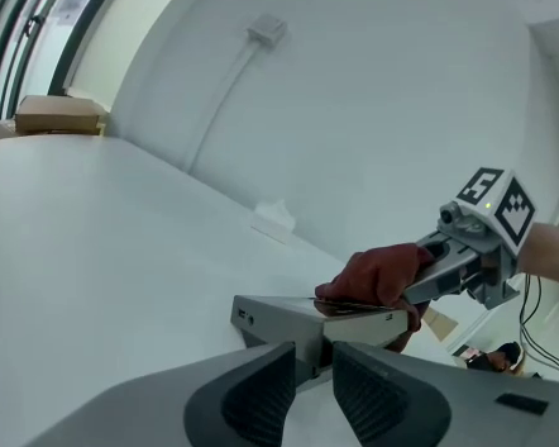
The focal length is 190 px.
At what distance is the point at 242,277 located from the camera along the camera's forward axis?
264 millimetres

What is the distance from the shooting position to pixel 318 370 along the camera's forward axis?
0.098 m

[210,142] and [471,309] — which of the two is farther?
[471,309]

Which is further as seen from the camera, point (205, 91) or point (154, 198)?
point (205, 91)

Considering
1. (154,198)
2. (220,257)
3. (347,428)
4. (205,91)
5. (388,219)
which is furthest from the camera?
(388,219)

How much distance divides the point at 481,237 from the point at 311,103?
548 millimetres

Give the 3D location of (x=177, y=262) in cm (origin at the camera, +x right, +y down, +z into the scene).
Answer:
(-12.8, 4.6, 22.6)

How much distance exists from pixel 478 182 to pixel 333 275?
34.9 centimetres

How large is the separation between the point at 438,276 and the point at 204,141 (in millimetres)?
652

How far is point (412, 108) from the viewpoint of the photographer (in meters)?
0.497

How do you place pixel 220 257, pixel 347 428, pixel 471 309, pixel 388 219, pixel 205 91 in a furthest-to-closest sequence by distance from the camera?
pixel 471 309 → pixel 388 219 → pixel 205 91 → pixel 220 257 → pixel 347 428

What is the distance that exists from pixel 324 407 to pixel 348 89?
2.339ft

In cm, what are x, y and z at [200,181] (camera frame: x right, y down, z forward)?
(-23.3, -12.5, 55.7)

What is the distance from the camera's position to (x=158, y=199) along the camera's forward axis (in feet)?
1.124

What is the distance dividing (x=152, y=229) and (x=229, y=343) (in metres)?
0.196

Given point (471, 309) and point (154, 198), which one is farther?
point (471, 309)

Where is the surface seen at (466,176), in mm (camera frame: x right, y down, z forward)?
(709, -214, 539)

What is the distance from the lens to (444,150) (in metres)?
0.521

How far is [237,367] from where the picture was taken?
6.8 cm

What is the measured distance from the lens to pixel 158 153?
22.99 inches

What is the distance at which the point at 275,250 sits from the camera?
0.403 metres

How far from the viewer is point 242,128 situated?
1.827ft

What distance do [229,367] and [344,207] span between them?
1.947 feet
